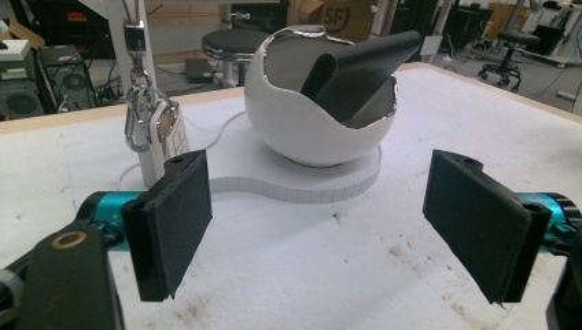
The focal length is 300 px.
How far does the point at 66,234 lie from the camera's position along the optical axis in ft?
0.213

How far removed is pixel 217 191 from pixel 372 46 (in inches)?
6.45

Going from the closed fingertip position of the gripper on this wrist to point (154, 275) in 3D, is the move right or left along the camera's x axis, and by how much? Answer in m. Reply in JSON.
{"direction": "left", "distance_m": 0.042}

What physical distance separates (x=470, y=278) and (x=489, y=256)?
6.37 inches

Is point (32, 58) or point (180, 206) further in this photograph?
point (32, 58)

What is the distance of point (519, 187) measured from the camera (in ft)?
0.998

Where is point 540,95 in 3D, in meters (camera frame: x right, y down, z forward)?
(2.247, -0.627, 2.667)

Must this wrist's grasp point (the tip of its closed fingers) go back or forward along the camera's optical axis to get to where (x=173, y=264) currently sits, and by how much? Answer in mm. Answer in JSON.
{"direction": "back", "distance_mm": 39}

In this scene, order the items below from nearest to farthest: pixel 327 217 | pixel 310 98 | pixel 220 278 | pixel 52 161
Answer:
pixel 220 278 < pixel 310 98 < pixel 327 217 < pixel 52 161

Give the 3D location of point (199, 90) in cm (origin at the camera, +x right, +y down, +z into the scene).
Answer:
(-60.6, -49.7, 197.2)

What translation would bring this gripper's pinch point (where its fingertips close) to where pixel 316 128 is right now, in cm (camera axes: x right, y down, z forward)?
(0.9, -3.4, 10.6)

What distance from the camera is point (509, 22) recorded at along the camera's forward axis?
359.2 cm

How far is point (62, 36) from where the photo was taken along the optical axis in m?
2.105

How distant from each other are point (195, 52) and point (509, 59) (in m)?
2.882

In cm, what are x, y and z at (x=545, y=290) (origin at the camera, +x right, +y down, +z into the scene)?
(17.5, 8.7, 20.4)

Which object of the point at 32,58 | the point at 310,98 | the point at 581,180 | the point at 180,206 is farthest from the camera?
the point at 32,58

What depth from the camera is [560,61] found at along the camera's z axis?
366.4 centimetres

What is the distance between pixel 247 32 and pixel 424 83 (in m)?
0.938

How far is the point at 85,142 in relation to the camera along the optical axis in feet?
0.956

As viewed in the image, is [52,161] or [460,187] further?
[52,161]

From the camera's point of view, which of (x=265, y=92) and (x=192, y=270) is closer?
(x=192, y=270)

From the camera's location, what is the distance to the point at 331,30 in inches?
100.54

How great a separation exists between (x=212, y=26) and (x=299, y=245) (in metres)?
1.909

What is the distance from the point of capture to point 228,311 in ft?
0.557

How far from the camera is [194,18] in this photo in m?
1.750

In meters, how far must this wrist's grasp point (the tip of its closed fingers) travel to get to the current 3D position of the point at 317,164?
0.145

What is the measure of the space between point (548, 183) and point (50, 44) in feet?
9.235
